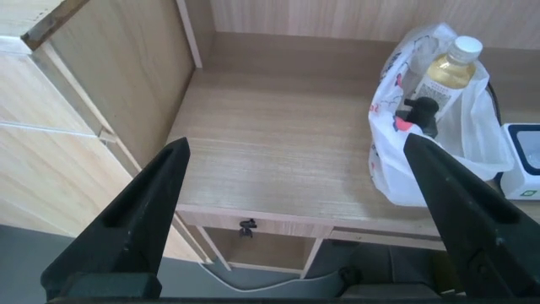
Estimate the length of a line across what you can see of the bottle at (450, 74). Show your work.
Physical size: about 6.0 cm
Opposite edges: (433, 62), (466, 86)
Size in pixels = sqrt((466 - 433)^2 + (86 - 62)^2) = 41 px
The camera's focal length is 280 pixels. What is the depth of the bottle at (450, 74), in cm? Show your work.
Depth = focal length * physical size / size in pixels = 280 * 6.0 / 41 = 41.0 cm
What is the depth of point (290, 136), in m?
0.526
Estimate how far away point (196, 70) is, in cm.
62.7
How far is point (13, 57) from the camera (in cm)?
28.2
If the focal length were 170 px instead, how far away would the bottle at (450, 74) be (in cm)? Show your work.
Depth = focal length * physical size / size in pixels = 170 * 6.0 / 41 = 24.9 cm
